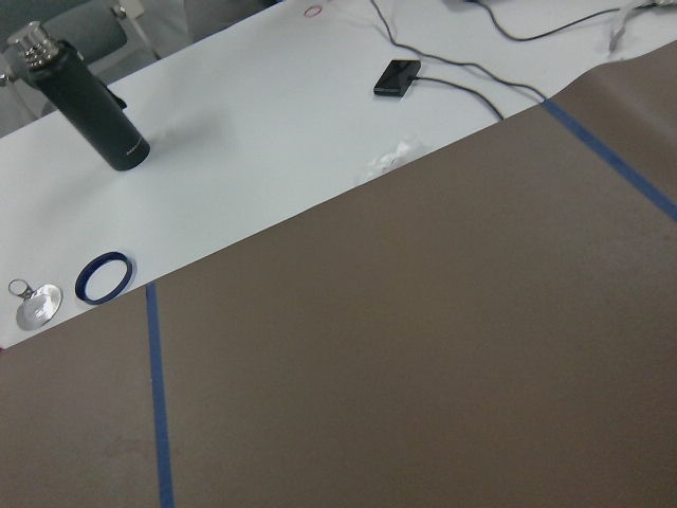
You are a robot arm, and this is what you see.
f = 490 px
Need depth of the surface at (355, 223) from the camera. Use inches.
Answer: Depth: 17.0 inches.
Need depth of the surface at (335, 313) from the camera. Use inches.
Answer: Depth: 15.0 inches.
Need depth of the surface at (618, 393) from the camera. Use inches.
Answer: Depth: 11.3 inches.
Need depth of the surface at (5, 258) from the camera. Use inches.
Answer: Depth: 26.8 inches.
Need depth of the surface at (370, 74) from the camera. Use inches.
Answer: Depth: 27.7 inches.
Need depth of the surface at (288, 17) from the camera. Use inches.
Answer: Depth: 34.4 inches.
